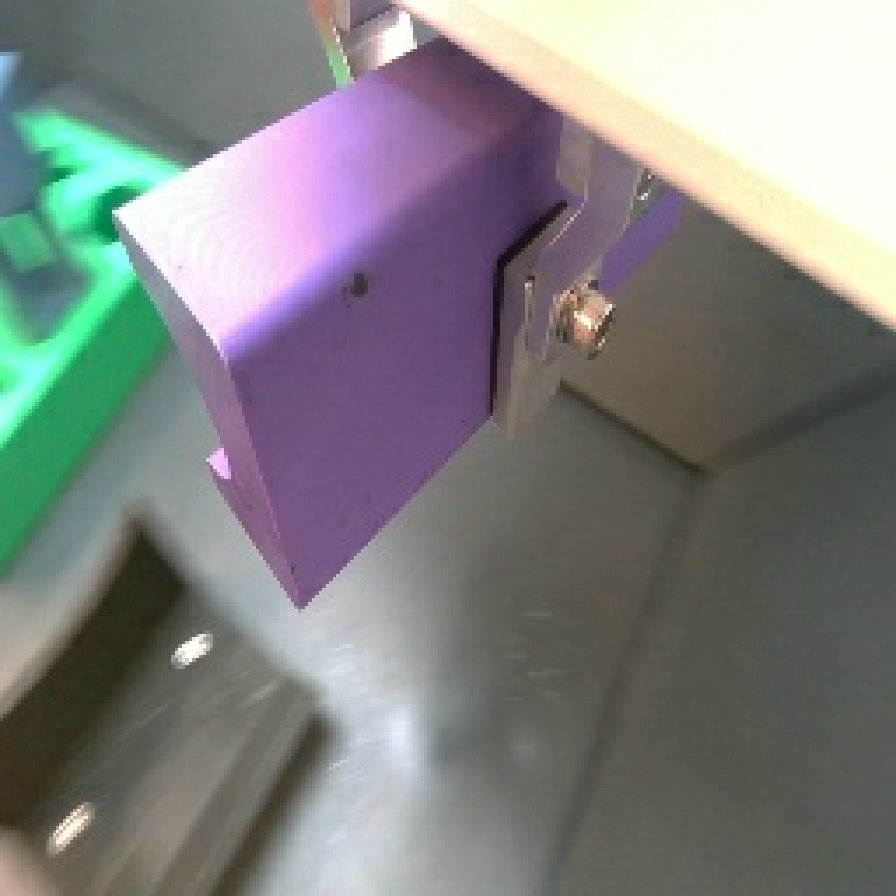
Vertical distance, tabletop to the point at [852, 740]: 77 mm
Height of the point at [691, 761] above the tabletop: 40 mm
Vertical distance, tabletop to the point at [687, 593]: 20 mm
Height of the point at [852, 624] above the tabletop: 71 mm
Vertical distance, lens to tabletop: 289 mm
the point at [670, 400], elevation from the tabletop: 24 mm
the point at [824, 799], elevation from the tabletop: 73 mm
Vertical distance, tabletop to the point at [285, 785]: 0 mm
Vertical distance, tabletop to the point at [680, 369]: 36 mm
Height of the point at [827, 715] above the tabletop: 70 mm
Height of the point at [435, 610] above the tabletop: 0 mm
